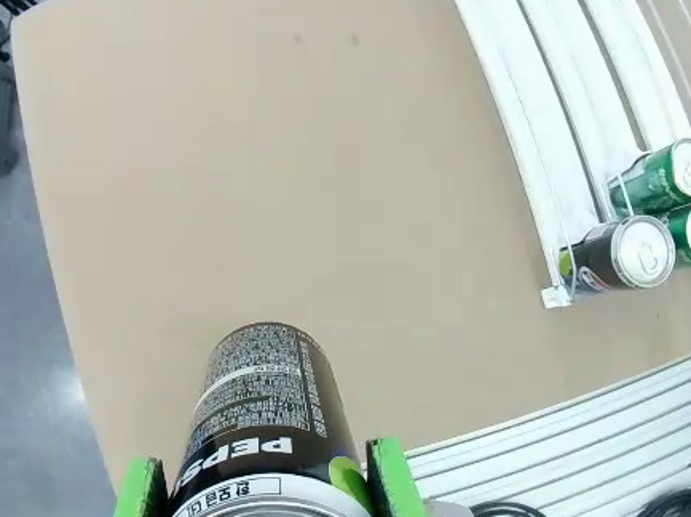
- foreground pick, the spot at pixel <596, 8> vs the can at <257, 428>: the can at <257, 428>
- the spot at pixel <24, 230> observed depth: 146 cm
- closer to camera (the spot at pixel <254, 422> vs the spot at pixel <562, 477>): the spot at pixel <254, 422>
